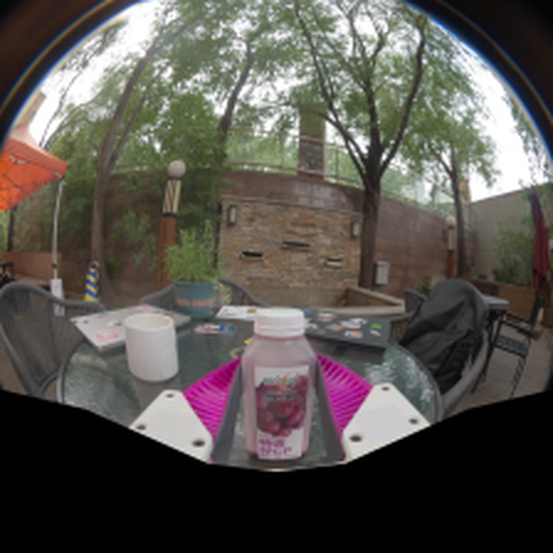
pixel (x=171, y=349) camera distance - 30 cm
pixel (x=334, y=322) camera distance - 64 cm
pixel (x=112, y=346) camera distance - 33 cm
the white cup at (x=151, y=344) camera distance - 27 cm
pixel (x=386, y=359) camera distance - 42 cm
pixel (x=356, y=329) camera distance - 57 cm
